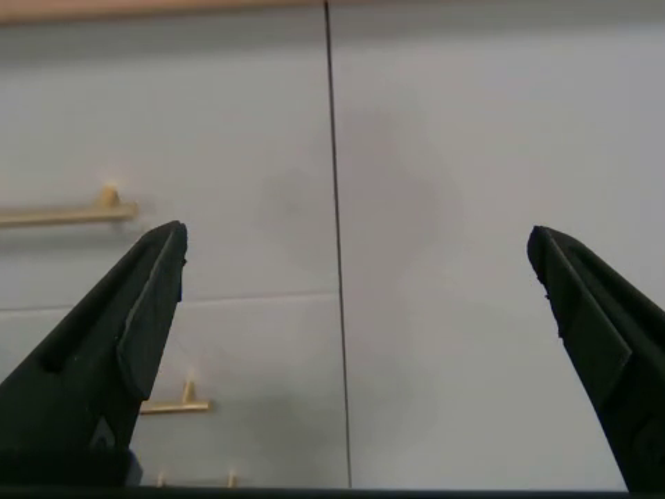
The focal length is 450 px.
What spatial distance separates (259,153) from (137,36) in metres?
0.10

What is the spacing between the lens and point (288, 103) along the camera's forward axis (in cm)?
27.7

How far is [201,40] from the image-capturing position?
0.25m

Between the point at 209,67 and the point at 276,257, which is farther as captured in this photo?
the point at 276,257

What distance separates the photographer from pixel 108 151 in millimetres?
289

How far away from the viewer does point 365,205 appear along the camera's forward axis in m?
0.34

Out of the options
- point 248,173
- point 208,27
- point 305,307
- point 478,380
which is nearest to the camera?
point 208,27

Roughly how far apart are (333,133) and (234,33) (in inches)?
3.31

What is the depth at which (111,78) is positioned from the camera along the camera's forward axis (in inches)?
10.09

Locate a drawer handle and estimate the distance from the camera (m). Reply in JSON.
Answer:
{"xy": [25, 215], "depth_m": 0.288}

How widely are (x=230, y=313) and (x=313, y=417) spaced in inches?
8.87

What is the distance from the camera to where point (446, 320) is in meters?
0.45

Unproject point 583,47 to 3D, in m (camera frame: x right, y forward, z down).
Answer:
(0.149, 0.269, -0.120)

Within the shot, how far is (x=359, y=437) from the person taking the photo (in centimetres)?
61.7

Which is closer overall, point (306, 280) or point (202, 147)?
point (202, 147)

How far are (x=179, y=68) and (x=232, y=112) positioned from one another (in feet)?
0.13

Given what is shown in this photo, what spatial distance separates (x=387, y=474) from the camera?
28.41 inches

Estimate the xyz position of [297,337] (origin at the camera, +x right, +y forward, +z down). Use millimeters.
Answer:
(-35, 442, 86)
